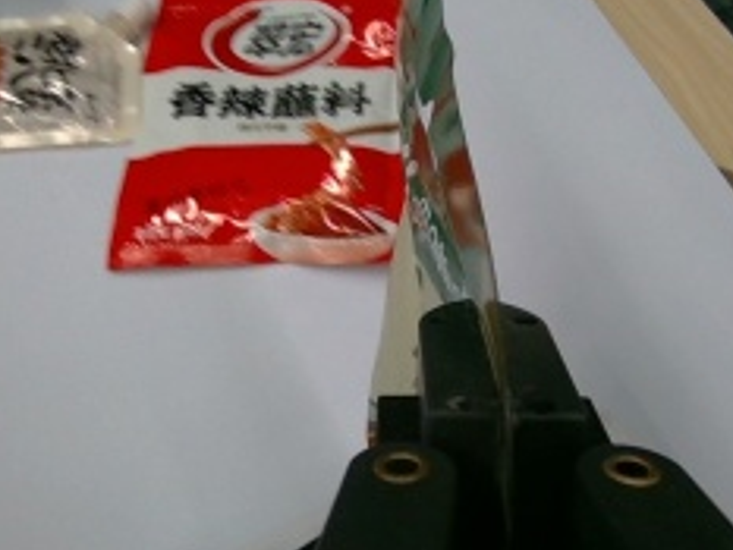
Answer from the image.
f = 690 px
Input: Work out how far the spot at 347,306 is from the spot at 114,215. Report lengths in centimeters.
Output: 13.5
Input: Compute the depth of the spot at 520,89 in camera coordinates. Report lengths in centimeters.
Output: 40.1
Input: The spot at 114,215 and the spot at 353,513: which is further from the camera?
Output: spot at 114,215
Input: Of the spot at 401,460 and the spot at 599,221, which has the smaller depth?
Output: spot at 401,460
Input: How much distance lies between the spot at 401,460 and the spot at 712,315, point to point? Report lengths in centimeters.
Output: 31.4
